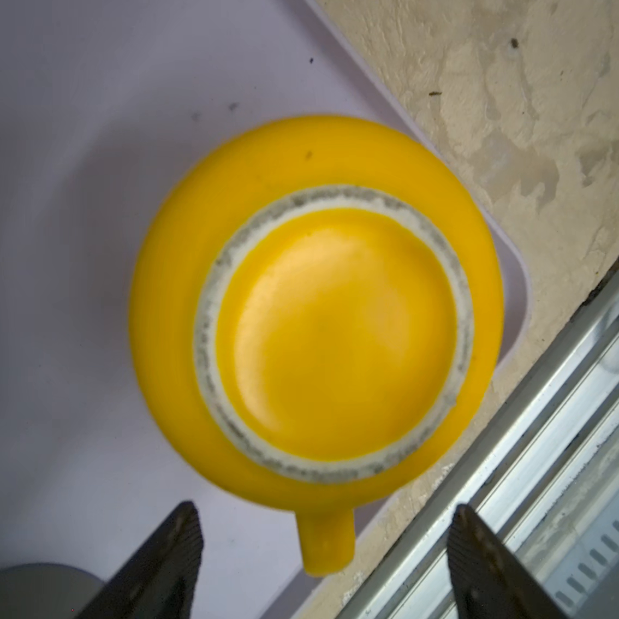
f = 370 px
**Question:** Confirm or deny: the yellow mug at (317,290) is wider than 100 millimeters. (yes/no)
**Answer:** no

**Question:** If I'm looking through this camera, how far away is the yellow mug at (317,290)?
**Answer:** Around 64 millimeters.

